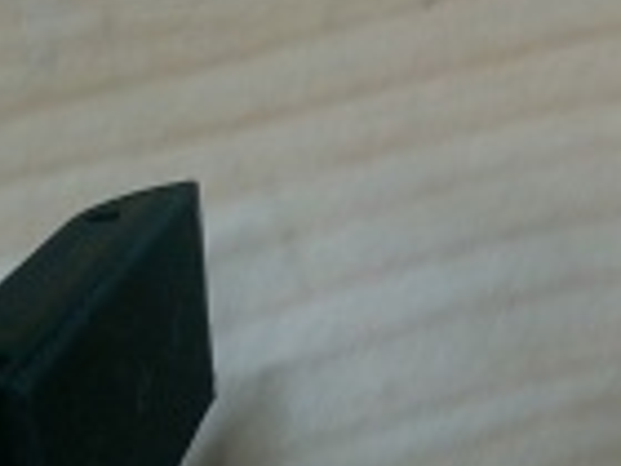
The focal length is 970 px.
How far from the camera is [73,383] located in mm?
73

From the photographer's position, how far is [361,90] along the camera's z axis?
133mm

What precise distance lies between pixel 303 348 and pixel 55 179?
0.134 feet

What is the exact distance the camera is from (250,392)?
0.372 ft

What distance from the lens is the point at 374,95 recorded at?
13.3cm

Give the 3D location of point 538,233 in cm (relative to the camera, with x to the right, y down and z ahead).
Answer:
(2.9, 0.0, 11.9)

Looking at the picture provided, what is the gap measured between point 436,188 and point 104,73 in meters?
0.050

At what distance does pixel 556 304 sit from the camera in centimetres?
11.4

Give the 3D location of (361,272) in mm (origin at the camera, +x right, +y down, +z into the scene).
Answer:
(7, 5, 119)

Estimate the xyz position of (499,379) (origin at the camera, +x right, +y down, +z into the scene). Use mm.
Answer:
(22, 17, 110)

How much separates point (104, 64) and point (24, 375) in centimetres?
7.9

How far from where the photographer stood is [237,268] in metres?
0.122

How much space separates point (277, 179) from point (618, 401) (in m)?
0.051

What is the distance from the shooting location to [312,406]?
4.40 inches

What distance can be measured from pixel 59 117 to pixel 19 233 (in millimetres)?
18

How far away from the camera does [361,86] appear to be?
0.134 meters

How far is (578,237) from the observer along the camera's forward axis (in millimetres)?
118

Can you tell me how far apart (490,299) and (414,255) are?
0.44 inches
